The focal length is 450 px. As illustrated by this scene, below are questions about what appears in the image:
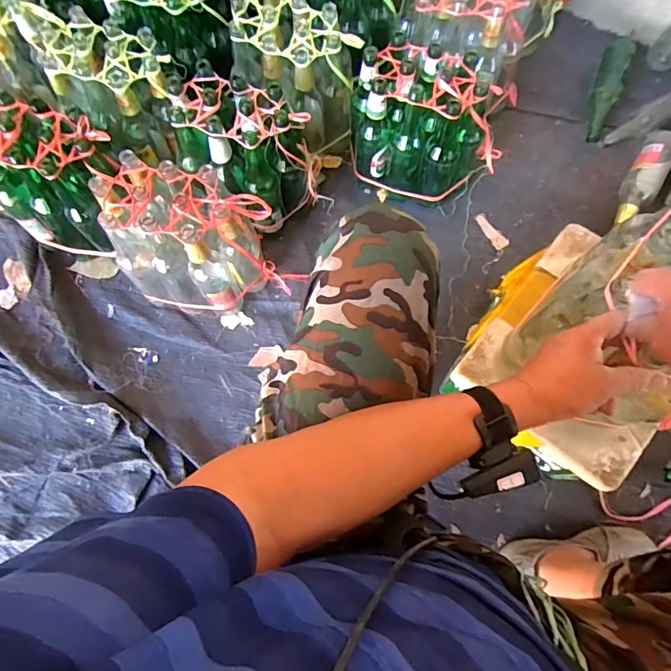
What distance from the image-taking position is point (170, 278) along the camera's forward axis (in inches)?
34.26

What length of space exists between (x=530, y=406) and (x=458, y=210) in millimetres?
690

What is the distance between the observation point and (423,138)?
0.881 m

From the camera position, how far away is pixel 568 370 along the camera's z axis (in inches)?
16.17

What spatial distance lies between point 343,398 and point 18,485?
0.774 meters

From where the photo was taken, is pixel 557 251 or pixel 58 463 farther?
pixel 58 463

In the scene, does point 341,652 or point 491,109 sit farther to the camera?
point 491,109

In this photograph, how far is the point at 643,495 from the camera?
858mm

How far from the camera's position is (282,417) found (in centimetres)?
43.2

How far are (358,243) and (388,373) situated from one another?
12.8 cm

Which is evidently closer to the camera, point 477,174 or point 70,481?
point 70,481

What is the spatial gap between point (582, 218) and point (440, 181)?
1.175 feet

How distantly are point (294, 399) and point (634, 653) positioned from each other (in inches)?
15.11

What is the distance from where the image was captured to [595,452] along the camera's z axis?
64.1cm

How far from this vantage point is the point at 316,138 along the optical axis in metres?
1.014

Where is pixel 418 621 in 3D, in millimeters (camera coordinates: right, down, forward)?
(51, 175, 277)

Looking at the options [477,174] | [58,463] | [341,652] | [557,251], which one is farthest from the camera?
[477,174]

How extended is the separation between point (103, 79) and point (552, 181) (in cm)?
94.4

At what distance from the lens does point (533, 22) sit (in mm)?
1047

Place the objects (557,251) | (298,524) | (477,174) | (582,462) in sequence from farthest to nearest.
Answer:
(477,174) > (557,251) > (582,462) > (298,524)

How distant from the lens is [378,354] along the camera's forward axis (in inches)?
16.60

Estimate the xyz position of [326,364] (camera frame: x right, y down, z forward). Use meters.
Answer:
(-0.009, 0.027, 0.425)

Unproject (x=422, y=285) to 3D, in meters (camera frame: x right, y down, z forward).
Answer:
(0.083, -0.047, 0.431)
